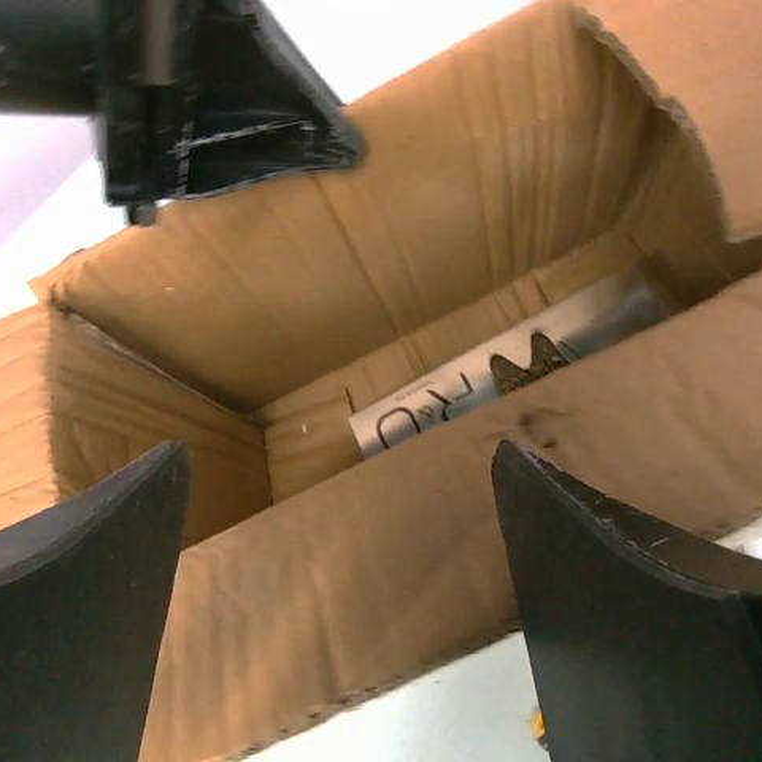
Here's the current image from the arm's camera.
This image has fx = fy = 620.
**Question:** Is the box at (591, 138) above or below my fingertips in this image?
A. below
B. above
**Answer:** B

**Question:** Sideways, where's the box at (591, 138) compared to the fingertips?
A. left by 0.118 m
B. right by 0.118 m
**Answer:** B

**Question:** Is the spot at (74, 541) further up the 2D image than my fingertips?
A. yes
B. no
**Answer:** B

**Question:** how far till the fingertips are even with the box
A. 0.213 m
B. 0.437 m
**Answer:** A

